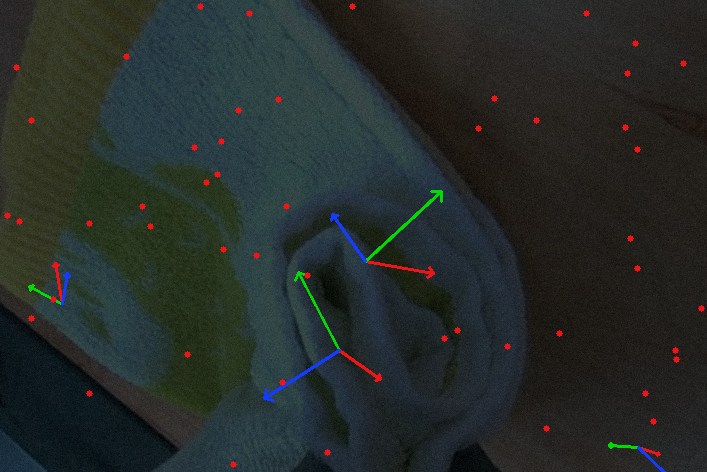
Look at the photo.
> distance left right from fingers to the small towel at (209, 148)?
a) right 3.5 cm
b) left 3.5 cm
b) left 3.5 cm
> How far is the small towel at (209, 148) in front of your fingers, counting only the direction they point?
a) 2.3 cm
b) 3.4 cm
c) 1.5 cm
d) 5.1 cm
b) 3.4 cm
